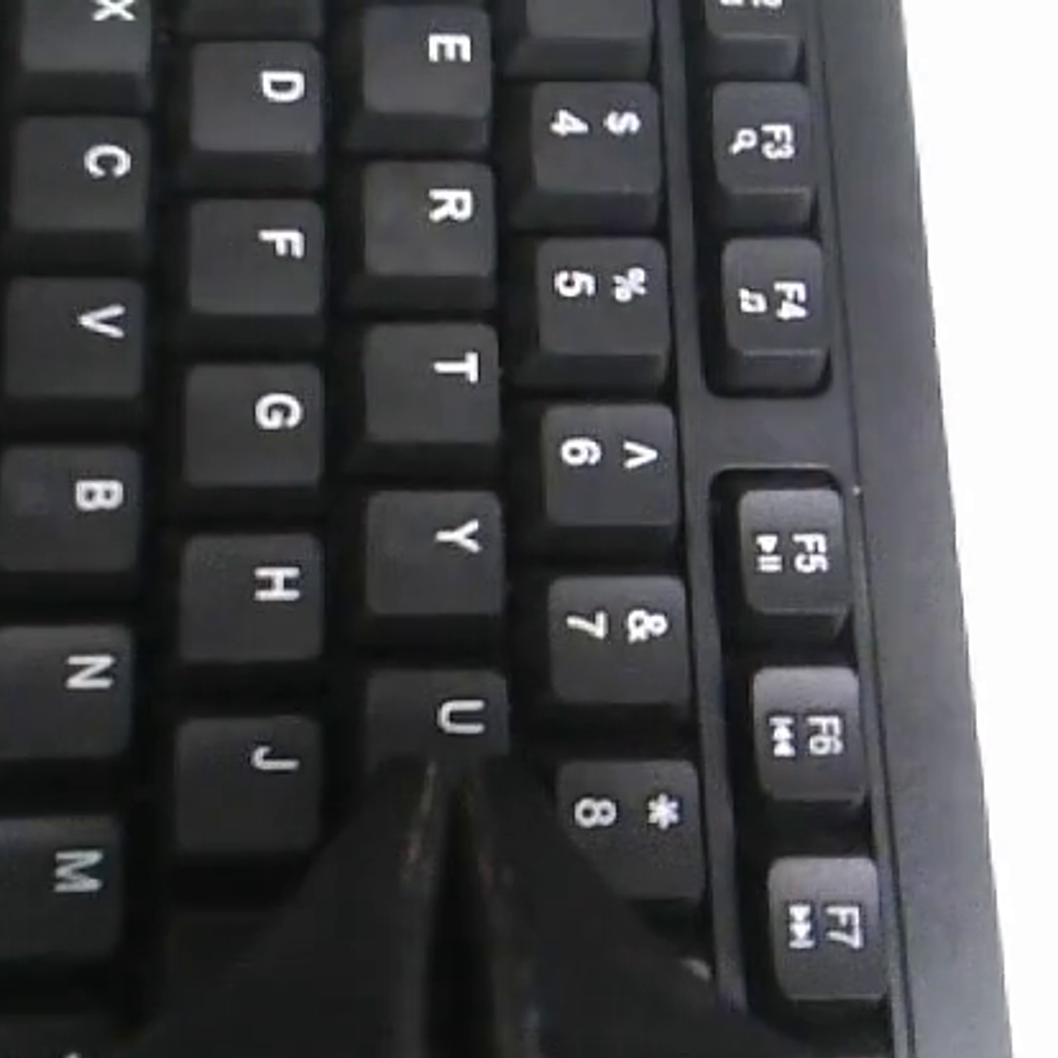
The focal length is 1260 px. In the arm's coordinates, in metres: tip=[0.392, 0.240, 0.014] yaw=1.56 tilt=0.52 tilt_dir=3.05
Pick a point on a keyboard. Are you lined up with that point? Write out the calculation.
Keyboard: at (190, 410)
Spot straight below the gripper: (447, 908)
Error right in the image ≈ -0.029 m
Error up in the image ≈ 0.052 m
Image right, in the arm's axes = (cos(yaw), sin(yaw)) = (cos(1.56), sin(1.56)) = (0.011, 1.000)
Image up, in the arm's axes = (-sin(yaw), cos(yaw)) = (-1.000, 0.011)
Move = error right × image right + error up × image up = -0.029 × (0.011, 1.000) + 0.052 × (-1.000, 0.011) = (-0.052, -0.028) m
Goal = tip + move = (0.392, 0.240) + (-0.052, -0.028) = (0.340, 0.212) m
Length of the move = √((-0.052)² + (-0.028)²) = 0.059 m
Lined up (within 0.02 m)? 0.059 ≥ 0.02, so no
